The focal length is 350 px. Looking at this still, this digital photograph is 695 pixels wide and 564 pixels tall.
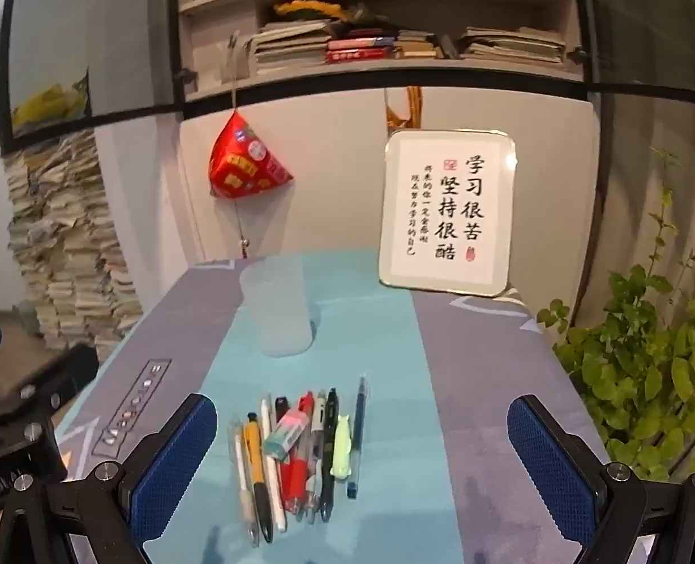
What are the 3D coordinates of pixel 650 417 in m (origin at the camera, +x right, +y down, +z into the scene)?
(0.528, 0.232, 0.402)

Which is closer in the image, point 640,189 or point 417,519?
point 417,519

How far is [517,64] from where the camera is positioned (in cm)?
69.5

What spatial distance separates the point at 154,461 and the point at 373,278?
0.488 meters

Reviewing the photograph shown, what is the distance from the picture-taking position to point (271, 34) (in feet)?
2.268

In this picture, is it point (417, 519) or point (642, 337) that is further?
point (642, 337)

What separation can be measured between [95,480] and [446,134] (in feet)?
1.751

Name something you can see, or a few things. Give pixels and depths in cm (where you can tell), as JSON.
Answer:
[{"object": "eraser", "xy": [287, 434], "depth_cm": 26.9}, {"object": "potted plant", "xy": [660, 362]}, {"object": "translucent plastic cup", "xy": [279, 306], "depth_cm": 36.7}, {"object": "pale green pen", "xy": [341, 447], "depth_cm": 26.3}, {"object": "framed calligraphy sign", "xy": [447, 211], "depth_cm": 47.7}]

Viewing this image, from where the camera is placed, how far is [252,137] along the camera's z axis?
699mm

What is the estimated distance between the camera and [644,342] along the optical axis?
0.437m

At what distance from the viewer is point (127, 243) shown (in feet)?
2.803

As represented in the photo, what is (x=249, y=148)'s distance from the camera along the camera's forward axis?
0.684 metres

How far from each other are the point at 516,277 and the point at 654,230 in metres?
0.404

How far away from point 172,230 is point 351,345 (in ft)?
2.153

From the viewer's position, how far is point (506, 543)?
0.567ft

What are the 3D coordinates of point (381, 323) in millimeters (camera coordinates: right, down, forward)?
(42, 53, 438)

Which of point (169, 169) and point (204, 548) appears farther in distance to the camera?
point (169, 169)

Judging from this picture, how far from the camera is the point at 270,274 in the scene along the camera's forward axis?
410 millimetres
